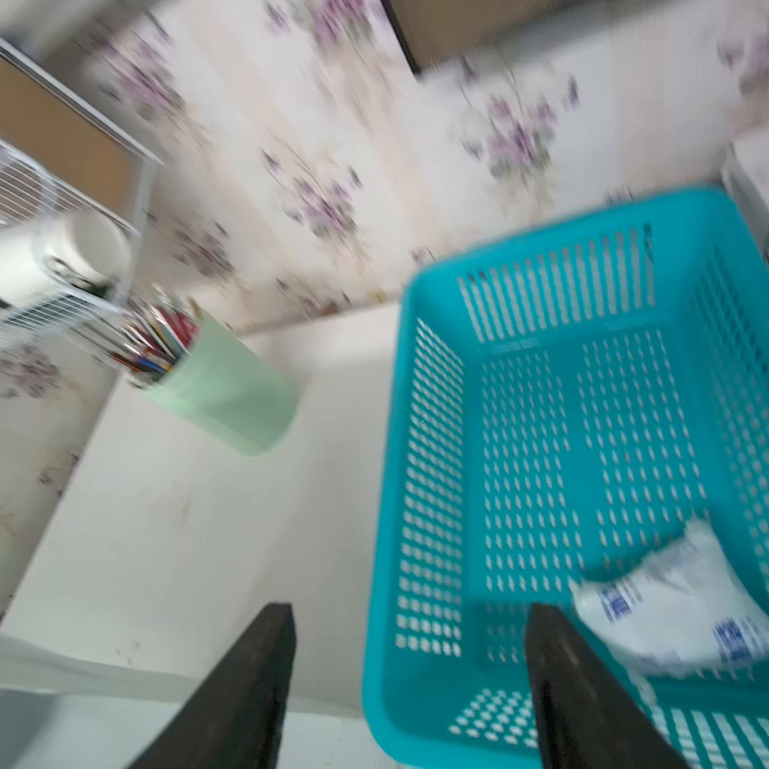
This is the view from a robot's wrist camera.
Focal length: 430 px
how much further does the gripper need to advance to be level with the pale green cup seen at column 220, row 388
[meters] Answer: The pale green cup seen at column 220, row 388 lies ahead of the gripper tips, along the gripper axis, by 0.344 meters.
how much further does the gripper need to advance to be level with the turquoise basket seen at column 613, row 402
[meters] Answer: The turquoise basket seen at column 613, row 402 lies ahead of the gripper tips, along the gripper axis, by 0.270 meters.
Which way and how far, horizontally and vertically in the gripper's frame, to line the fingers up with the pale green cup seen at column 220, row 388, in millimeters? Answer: Aligning the claw with the pale green cup seen at column 220, row 388 in the gripper's frame takes 197 millimeters to the left and 123 millimeters down.
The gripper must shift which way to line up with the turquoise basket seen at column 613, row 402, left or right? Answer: To grasp the turquoise basket seen at column 613, row 402, the jaws have to slide right.
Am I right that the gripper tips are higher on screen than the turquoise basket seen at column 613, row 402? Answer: No.
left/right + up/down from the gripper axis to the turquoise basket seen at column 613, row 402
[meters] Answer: The alignment correction needed for the turquoise basket seen at column 613, row 402 in the gripper's own frame is 0.182 meters to the right and 0.095 meters down.
